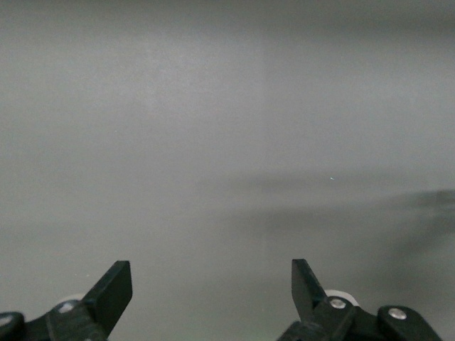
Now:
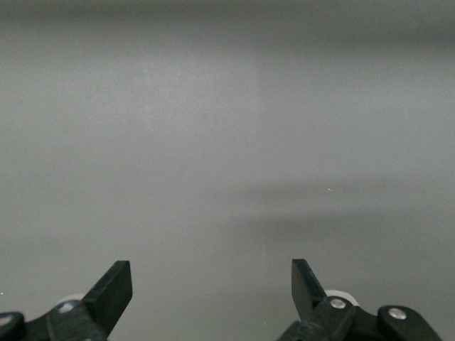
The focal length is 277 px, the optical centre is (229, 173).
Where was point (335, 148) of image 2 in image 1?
[340, 136]
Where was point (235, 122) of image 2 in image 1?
[239, 107]
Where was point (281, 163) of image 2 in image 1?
[284, 150]
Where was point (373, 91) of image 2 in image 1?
[380, 80]
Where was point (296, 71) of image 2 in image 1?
[303, 56]
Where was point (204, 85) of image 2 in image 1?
[208, 68]
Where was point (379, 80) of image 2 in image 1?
[387, 68]
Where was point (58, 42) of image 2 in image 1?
[56, 18]
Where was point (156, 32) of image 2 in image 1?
[160, 10]
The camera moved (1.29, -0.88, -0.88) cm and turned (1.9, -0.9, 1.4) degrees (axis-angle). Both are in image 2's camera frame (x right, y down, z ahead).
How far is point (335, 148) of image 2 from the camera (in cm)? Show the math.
Match in image 1: (340, 136)
Lens distortion: small
With the camera's turn undone = (340, 136) rotated by (-1.9, 0.9, -1.4) degrees = (344, 142)
Disparity in x = 344 - 335 = 9 px, too small to triangulate
Depth ~ 54.1 cm
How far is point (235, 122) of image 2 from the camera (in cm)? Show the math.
Match in image 1: (239, 107)
Lens distortion: small
With the camera's turn undone = (239, 107) rotated by (-1.9, 0.9, -1.4) degrees = (242, 116)
Disparity in x = 242 - 235 = 7 px, too small to triangulate
Depth ~ 53.2 cm
